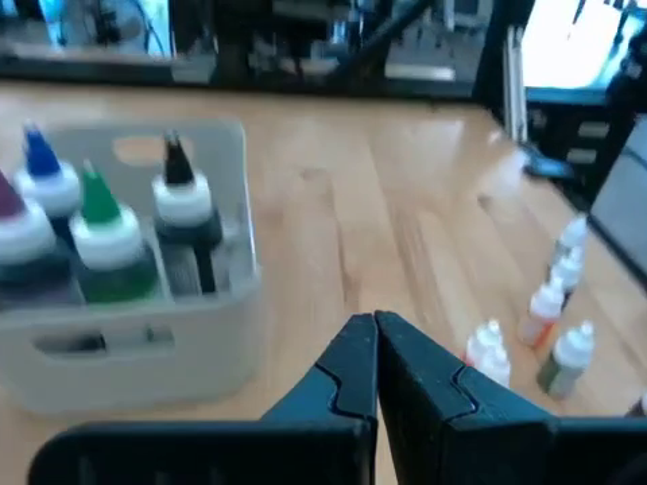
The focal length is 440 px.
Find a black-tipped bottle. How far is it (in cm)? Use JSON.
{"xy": [186, 214], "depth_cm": 22.6}
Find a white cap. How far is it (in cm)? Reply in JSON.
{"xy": [16, 240], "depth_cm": 19.0}
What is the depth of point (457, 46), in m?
3.466
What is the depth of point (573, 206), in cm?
43.5
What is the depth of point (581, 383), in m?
0.266
